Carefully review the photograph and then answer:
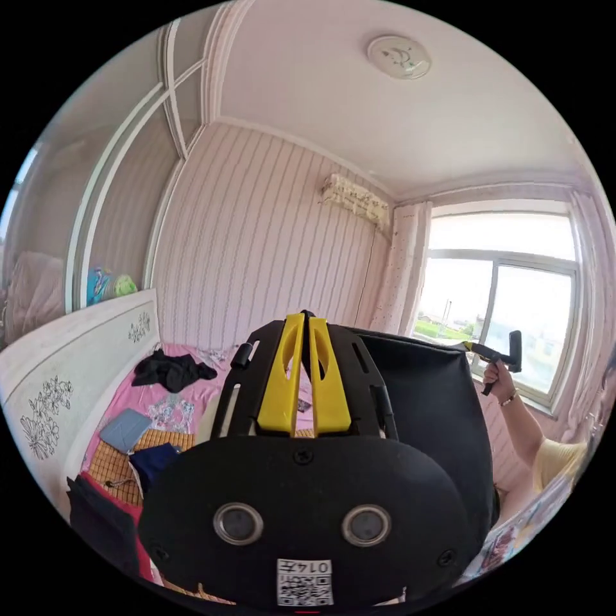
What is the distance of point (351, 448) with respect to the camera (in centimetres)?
4.7

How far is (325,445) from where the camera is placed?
48 millimetres

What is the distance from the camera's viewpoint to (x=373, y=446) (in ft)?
0.16

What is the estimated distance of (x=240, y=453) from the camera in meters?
0.04

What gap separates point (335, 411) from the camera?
64mm

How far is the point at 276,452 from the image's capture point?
46 mm

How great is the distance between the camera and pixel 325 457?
45mm

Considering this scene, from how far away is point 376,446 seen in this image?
0.05 meters
